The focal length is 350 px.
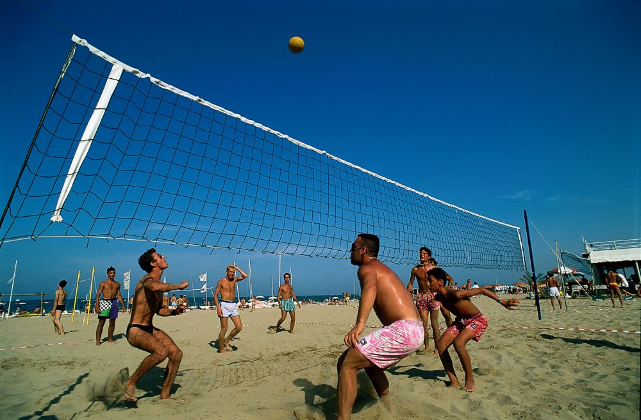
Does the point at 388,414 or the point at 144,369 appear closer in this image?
the point at 388,414

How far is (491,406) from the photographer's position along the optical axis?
271 cm

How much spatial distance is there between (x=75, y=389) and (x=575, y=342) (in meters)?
5.97

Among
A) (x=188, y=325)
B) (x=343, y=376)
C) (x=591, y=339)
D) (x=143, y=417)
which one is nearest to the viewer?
(x=343, y=376)

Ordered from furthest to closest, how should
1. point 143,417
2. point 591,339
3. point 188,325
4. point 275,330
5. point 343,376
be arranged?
point 188,325 → point 275,330 → point 591,339 → point 143,417 → point 343,376

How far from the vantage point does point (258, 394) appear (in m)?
3.22

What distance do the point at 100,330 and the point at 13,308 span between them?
61.4 meters

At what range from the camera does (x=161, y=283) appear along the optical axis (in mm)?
3244

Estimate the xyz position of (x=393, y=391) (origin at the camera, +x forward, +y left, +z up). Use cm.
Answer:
(306, -64, -158)

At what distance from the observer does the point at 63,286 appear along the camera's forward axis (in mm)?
8102

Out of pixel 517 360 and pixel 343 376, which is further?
pixel 517 360

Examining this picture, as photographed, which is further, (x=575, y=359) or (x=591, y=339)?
(x=591, y=339)

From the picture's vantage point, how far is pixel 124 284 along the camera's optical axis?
67.5ft

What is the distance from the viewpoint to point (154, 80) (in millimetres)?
4336

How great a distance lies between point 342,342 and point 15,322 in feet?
44.7

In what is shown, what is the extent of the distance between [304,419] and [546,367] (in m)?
2.72

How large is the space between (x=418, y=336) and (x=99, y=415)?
2552mm

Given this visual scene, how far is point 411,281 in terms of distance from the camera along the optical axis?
206 inches

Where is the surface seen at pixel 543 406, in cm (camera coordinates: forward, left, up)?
(264, -168, -148)

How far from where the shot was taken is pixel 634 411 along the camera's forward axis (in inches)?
93.0

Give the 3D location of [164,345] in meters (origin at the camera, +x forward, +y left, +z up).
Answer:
(3.24, 1.44, -1.26)

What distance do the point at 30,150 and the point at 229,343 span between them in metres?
4.82

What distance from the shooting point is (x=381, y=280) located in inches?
94.5
